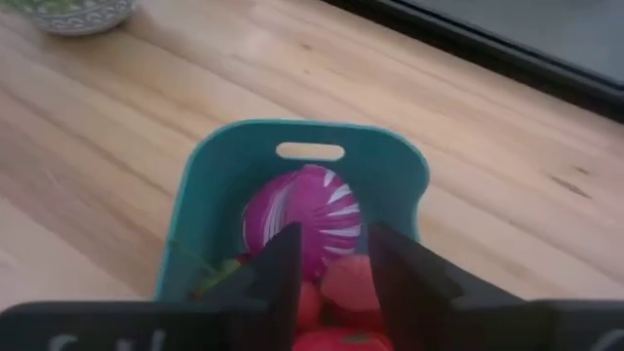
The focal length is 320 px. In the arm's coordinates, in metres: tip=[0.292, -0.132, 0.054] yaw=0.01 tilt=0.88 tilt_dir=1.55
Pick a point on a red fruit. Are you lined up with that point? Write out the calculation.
Red fruit: at (310, 303)
Where the gripper would land if it went straight down: (331, 254)
Error right in the image: about -0.009 m
Error up in the image: about -0.020 m
Image right, in the arm's axes = (cos(yaw), sin(yaw)) = (cos(0.01), sin(0.01)) = (1.000, 0.010)
Image up, in the arm's axes = (-sin(yaw), cos(yaw)) = (-0.010, 1.000)
Move = error right * image right + error up * image up = -0.009 * (1.000, 0.010) + (-0.020) * (-0.010, 1.000) = (-0.009, -0.020) m
New position = tip + move = (0.292, -0.132) + (-0.009, -0.020) = (0.283, -0.152) m
Length of the move = sqrt((-0.009)^2 + (-0.020)^2) = 0.022 m
Lined up (within 0.02 m)? 0.022 >= 0.02, so no
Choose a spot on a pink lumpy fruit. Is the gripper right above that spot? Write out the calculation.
Pink lumpy fruit: at (308, 198)
Where the gripper would land if it went straight down: (331, 254)
Error right in the image: about -0.011 m
Error up in the image: about 0.024 m
Image right, in the arm's axes = (cos(yaw), sin(yaw)) = (cos(0.01), sin(0.01)) = (1.000, 0.010)
Image up, in the arm's axes = (-sin(yaw), cos(yaw)) = (-0.010, 1.000)
Move = error right * image right + error up * image up = -0.011 * (1.000, 0.010) + 0.024 * (-0.010, 1.000) = (-0.011, 0.024) m
New position = tip + move = (0.292, -0.132) + (-0.011, 0.024) = (0.281, -0.108) m
Length of the move = sqrt((-0.011)^2 + 0.024^2) = 0.026 m
Lined up (within 0.02 m)? 0.026 >= 0.02, so no
